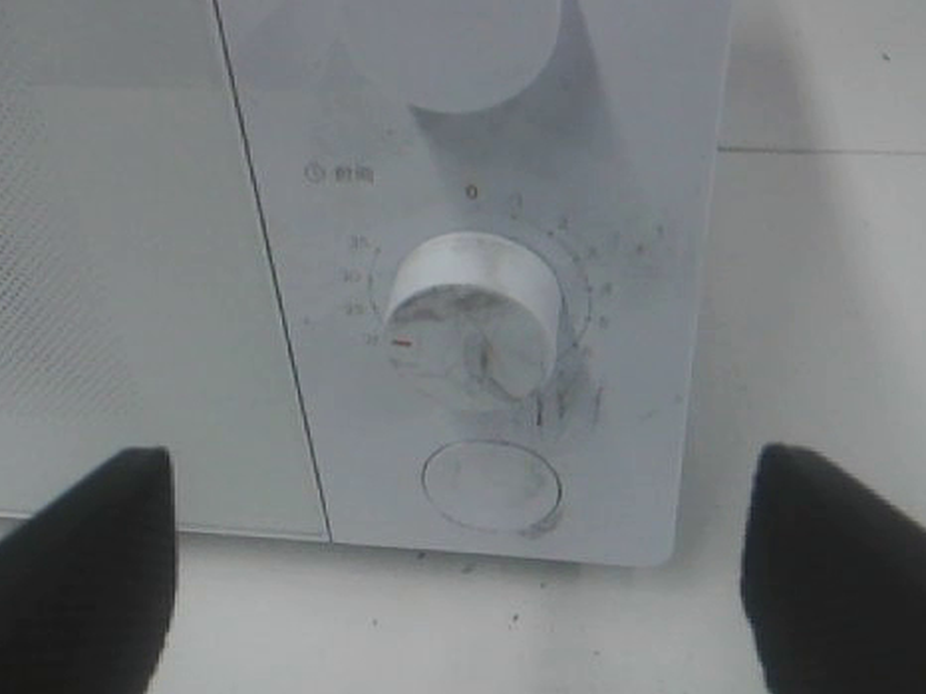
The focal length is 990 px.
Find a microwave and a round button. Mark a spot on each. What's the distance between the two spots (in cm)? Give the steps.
Microwave: at (273, 150), depth: about 20.3 cm
Round button: at (489, 486), depth: about 25.5 cm
Gap in the image plane: about 9.3 cm
Depth gap = 25.5 - 20.3 = 5.2 cm
Straight-line distance = sqrt(gap in the image plane^2 + depth gap^2) = sqrt(9.3^2 + 5.2^2) = 10.7 cm
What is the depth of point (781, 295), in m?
0.39
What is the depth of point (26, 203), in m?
0.22
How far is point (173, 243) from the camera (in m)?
0.22
